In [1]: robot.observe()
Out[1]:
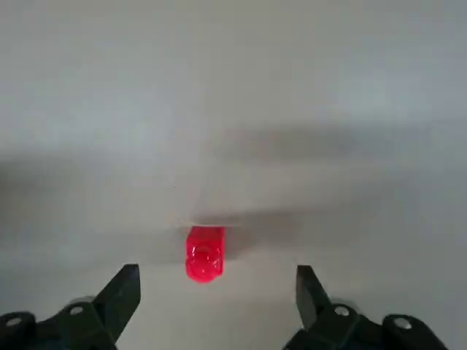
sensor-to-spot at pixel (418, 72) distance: 24cm
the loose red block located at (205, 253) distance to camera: 23cm
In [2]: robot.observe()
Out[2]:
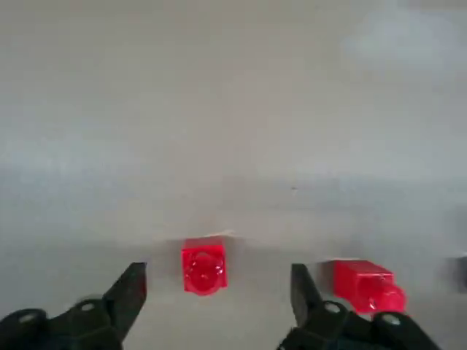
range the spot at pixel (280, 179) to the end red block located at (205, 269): 10cm
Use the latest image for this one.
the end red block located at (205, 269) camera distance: 19cm
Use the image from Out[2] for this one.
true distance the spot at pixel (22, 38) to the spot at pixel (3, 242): 17cm
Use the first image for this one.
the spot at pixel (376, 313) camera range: 27cm
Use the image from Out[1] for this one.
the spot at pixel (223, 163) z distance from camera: 25cm
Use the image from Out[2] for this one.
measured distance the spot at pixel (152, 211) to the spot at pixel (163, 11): 17cm
